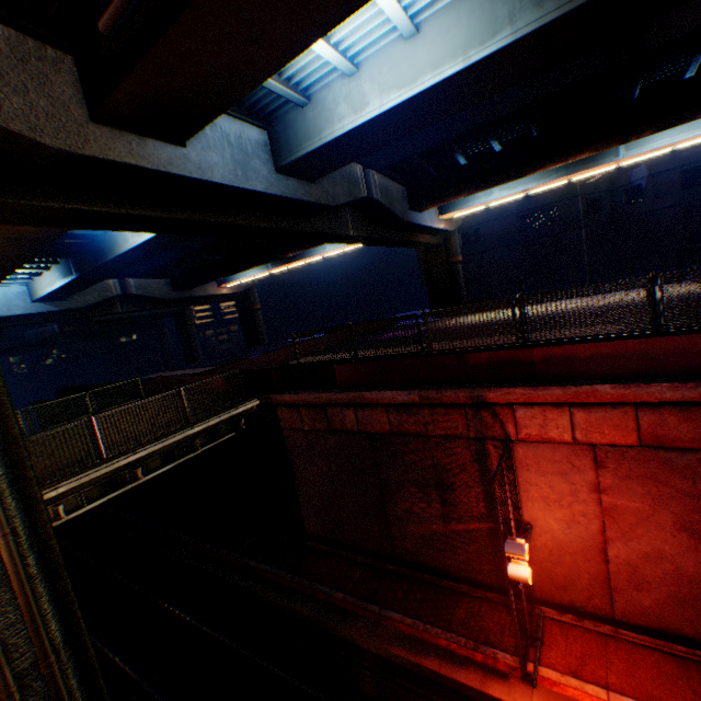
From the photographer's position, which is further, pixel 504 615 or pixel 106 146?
pixel 504 615

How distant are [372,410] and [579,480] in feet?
18.5

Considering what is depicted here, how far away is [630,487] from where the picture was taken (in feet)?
25.7

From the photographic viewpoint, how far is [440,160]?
18.7 m

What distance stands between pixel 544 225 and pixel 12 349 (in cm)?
8009

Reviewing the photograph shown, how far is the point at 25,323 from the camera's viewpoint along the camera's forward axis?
88.9ft

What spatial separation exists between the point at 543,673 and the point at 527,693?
642mm

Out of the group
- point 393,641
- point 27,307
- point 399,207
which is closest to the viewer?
point 393,641

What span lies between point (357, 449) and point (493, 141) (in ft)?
51.2

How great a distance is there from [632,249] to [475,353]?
35.1 metres

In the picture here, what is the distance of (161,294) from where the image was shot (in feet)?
113

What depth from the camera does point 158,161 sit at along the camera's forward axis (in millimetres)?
8461

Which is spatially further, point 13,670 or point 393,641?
point 393,641

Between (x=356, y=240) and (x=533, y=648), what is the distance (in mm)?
17852

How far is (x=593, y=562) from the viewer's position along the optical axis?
28.2 feet

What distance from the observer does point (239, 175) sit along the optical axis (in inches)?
412

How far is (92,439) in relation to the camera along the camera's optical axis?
30.0ft

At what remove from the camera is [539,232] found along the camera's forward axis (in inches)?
1399

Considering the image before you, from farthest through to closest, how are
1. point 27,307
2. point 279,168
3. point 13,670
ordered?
point 27,307 → point 279,168 → point 13,670

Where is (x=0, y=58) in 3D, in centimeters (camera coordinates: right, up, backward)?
(-623, 520, -624)

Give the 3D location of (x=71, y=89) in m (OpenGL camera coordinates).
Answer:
(-5.65, 5.30, -7.11)

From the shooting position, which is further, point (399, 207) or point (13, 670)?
point (399, 207)

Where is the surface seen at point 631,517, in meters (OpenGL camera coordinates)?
(6.38, -3.80, -7.96)
